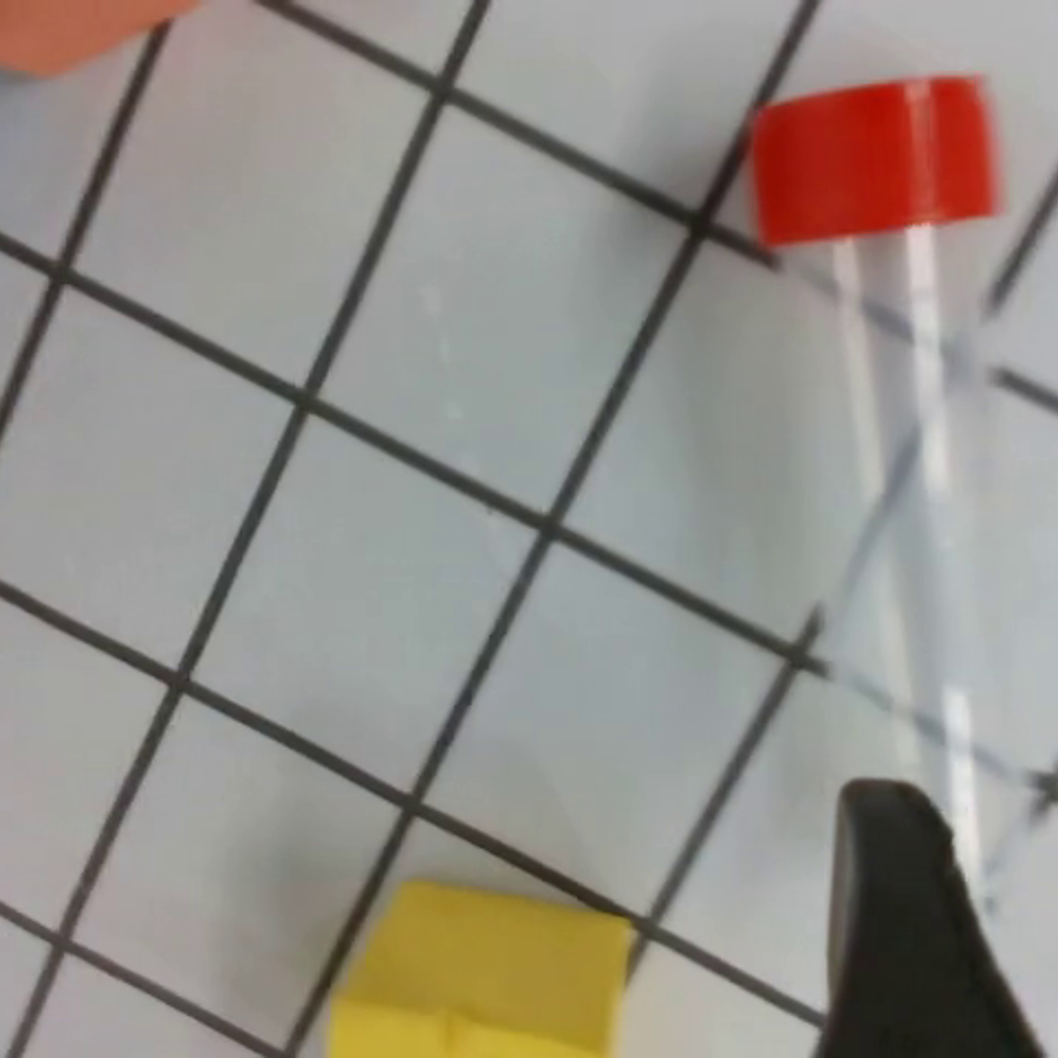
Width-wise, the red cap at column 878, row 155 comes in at 1.8 centimetres.
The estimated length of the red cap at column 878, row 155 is 3.1 centimetres.
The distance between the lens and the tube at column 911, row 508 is 18.7 centimetres.
